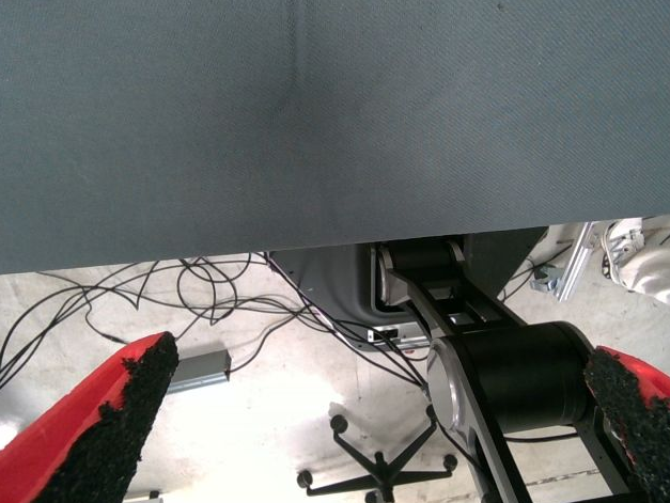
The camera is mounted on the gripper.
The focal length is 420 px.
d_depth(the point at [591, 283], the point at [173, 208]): 122.6 centimetres
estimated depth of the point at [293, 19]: 13.0 centimetres
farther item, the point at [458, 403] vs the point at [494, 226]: The point at [458, 403]
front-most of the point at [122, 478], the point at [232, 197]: The point at [122, 478]
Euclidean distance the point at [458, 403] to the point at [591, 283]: 119.2 centimetres
